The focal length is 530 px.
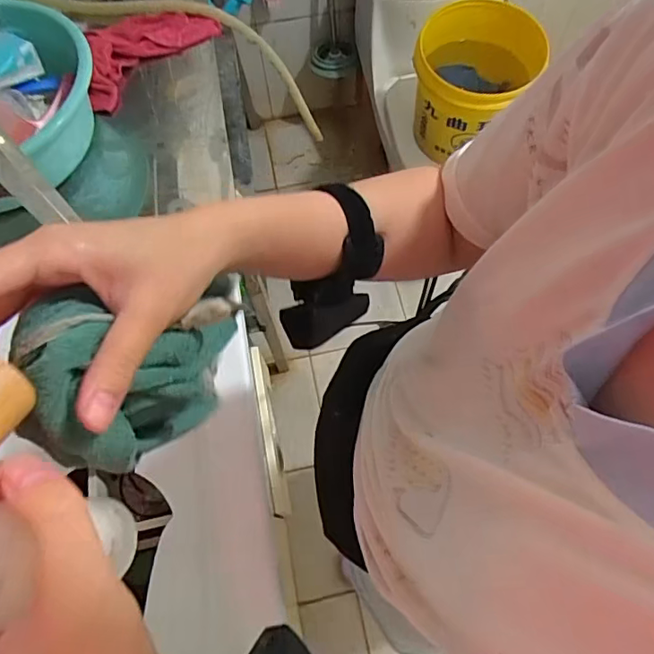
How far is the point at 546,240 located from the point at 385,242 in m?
0.12

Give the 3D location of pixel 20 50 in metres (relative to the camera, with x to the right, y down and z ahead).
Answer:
(-0.439, -0.399, 0.739)

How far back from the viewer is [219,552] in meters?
0.82

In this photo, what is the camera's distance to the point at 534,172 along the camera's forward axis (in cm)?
28.8

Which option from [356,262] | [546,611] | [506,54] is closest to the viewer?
[546,611]

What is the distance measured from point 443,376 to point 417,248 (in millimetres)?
93

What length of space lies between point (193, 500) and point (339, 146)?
1.43 meters

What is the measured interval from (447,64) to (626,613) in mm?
1178

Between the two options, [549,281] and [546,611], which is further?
[549,281]

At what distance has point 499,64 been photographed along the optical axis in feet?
3.77

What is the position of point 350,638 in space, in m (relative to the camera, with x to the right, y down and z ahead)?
(0.058, 0.721, 1.303)

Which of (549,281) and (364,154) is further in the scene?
(364,154)

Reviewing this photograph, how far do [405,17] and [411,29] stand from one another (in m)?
0.04

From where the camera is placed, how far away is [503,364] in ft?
0.98

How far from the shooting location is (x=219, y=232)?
0.28m

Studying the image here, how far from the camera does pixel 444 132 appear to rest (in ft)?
3.68

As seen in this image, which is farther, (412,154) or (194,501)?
(412,154)

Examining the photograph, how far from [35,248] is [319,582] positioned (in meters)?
1.28

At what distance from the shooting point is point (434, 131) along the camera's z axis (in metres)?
1.13

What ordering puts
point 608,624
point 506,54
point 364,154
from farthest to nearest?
1. point 364,154
2. point 506,54
3. point 608,624

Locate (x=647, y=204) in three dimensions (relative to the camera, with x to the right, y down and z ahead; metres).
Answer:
(0.133, -0.051, 0.212)

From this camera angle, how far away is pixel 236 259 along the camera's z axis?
28.9cm

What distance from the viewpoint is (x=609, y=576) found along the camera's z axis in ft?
0.63
